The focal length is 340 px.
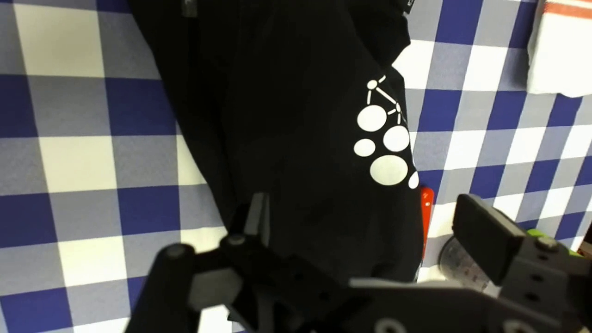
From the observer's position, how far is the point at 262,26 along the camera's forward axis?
203mm

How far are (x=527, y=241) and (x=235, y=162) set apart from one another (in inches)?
6.53

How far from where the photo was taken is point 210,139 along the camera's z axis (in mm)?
238

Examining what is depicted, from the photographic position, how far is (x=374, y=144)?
0.826ft

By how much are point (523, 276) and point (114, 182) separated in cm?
25.7

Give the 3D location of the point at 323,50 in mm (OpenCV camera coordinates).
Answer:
(17, -75, 218)

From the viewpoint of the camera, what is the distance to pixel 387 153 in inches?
10.08

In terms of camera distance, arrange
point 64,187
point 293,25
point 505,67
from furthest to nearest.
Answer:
1. point 505,67
2. point 64,187
3. point 293,25

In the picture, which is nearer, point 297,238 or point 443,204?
point 297,238

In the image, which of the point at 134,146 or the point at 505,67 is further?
the point at 505,67

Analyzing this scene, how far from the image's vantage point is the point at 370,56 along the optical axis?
9.13 inches

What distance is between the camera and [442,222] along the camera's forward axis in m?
0.381

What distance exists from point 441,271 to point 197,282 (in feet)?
1.210

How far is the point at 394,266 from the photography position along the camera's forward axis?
297mm

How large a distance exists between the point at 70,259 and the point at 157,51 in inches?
6.95

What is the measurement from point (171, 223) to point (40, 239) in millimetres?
91

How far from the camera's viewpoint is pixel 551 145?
0.396m

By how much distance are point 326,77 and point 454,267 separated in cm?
27.2

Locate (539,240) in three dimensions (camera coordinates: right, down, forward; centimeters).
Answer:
(8.4, 2.5, 11.8)

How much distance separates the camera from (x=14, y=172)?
0.755 feet

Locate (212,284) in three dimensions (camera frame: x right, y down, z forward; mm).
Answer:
(-28, 38, 110)

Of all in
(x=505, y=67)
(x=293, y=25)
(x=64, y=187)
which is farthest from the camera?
(x=505, y=67)

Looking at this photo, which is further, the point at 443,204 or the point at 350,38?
the point at 443,204
